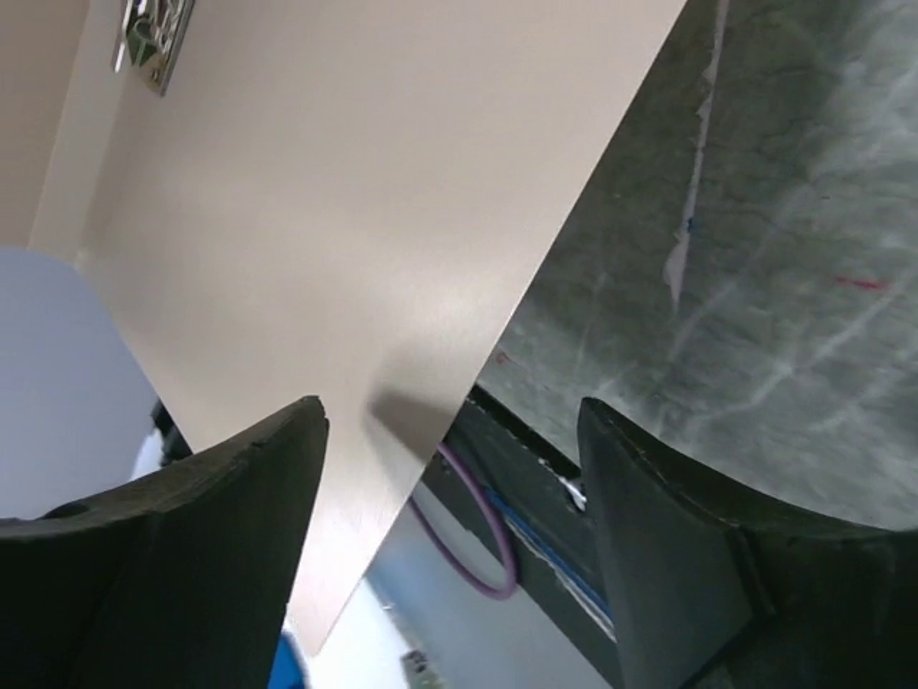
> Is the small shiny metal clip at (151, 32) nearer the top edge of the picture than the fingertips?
Yes
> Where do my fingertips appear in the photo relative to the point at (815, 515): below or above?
Above
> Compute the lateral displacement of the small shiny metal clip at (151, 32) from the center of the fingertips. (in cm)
Left 13 cm
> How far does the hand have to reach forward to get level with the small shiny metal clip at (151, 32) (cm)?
Approx. 16 cm
